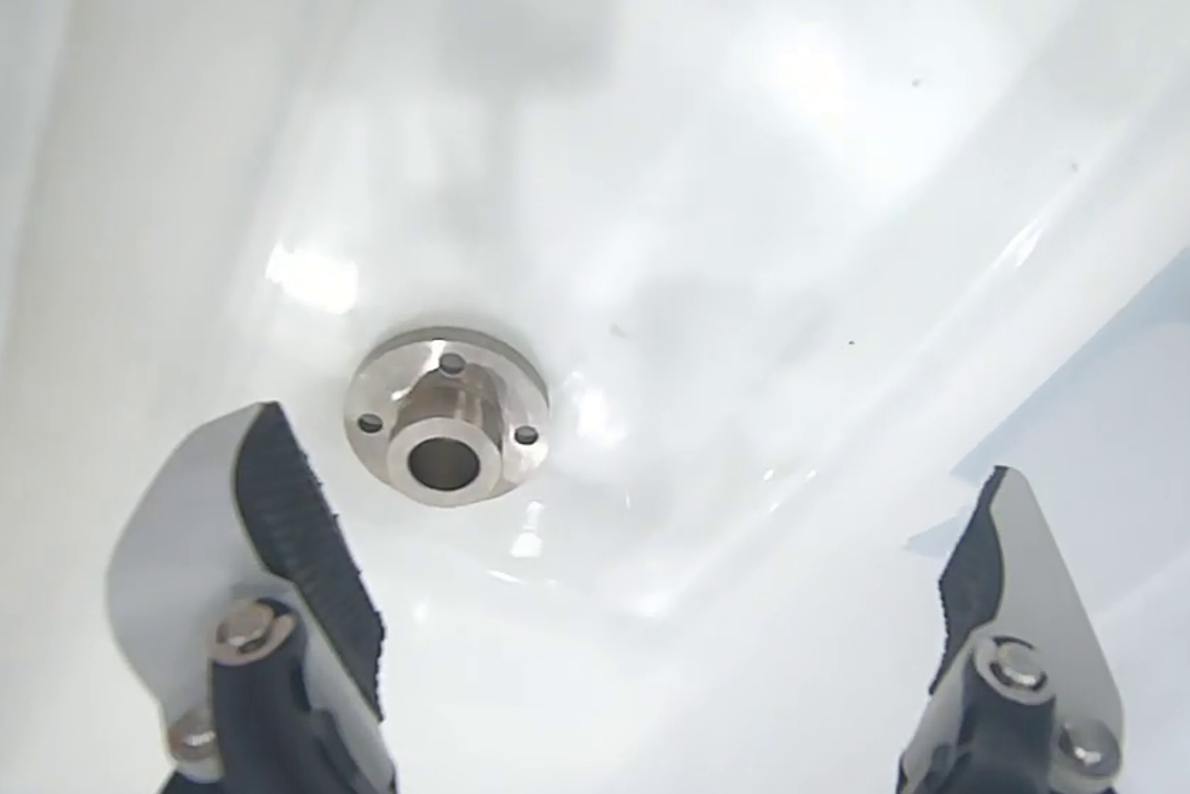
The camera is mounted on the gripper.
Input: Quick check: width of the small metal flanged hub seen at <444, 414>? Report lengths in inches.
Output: About 2.2 in, judging by the image.
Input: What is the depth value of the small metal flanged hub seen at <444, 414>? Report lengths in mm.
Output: Approximately 170 mm.
